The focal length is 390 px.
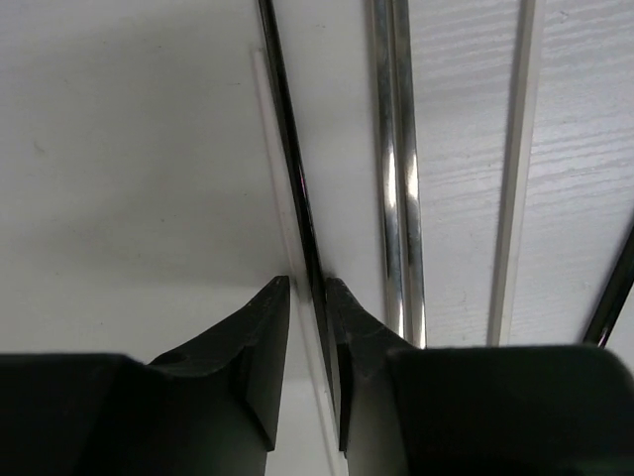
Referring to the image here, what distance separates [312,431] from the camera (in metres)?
0.208

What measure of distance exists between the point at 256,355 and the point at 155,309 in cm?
10.0

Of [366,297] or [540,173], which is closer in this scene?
[540,173]

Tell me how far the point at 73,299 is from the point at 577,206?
0.198 metres

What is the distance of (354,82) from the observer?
0.368 ft

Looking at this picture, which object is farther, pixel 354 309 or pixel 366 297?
pixel 366 297

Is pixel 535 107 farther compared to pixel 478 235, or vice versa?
pixel 478 235

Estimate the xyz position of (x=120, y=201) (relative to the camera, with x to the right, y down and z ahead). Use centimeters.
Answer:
(-7.1, -1.5, 13.6)

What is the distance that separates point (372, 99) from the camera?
114 mm

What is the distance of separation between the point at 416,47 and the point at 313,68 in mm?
29

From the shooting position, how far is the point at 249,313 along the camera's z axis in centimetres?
10.4

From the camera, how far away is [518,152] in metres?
0.121

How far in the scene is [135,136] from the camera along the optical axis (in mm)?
123

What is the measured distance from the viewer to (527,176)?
0.412 ft

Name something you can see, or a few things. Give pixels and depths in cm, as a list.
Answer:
- silver chopsticks (396, 149): 12.3 cm
- dark chopstick (289, 139): 12.1 cm
- pale chopstick (269, 139): 12.2 cm
- table (129, 178): 13.1 cm

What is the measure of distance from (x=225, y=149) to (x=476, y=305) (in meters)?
0.113

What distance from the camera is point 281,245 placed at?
144 millimetres

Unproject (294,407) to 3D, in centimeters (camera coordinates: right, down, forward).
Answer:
(-1.3, 8.3, 19.7)
